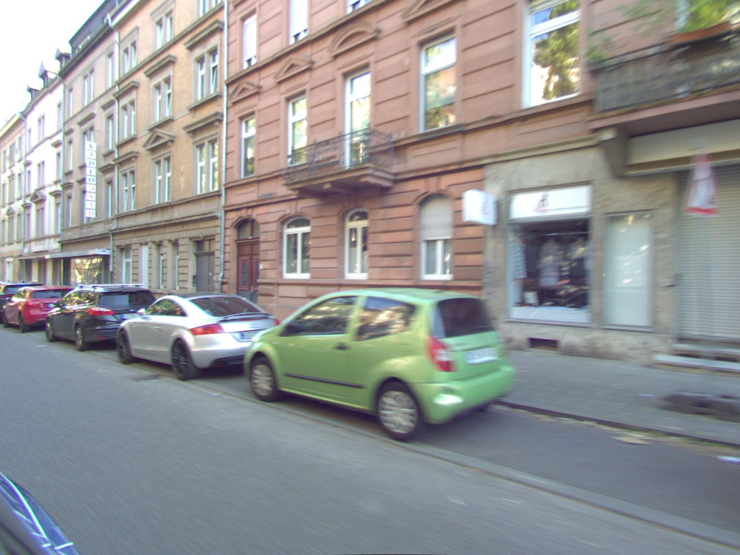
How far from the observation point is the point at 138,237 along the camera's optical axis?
22500mm

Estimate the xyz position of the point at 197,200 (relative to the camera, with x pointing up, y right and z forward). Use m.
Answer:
(2.98, -6.76, 18.54)

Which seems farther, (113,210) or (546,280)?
(113,210)

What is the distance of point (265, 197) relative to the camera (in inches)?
614

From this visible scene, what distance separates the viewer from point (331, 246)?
1322 cm

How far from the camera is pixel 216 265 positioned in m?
17.4

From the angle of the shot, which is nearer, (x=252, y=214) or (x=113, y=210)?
(x=252, y=214)

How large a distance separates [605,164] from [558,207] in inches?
43.0

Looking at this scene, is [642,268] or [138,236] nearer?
[642,268]

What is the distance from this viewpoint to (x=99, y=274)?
28368mm

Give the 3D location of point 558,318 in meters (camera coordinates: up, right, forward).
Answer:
(-0.77, 3.65, 8.75)

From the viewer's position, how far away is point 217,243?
17.4 m

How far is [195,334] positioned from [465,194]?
20.3ft

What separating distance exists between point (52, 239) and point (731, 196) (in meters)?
38.4

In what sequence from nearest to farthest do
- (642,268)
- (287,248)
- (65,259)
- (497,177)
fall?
(642,268), (497,177), (287,248), (65,259)

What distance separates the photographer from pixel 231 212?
17.1 metres

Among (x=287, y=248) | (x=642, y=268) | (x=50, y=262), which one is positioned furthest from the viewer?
(x=50, y=262)

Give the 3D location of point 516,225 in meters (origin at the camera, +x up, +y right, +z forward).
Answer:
(1.07, 3.13, 9.67)

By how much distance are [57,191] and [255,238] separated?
24615mm

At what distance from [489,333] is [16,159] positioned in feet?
166

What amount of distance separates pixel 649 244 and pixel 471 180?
3.80 meters

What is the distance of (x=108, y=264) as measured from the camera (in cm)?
2616

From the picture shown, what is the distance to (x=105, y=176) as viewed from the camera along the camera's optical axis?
86.4 ft
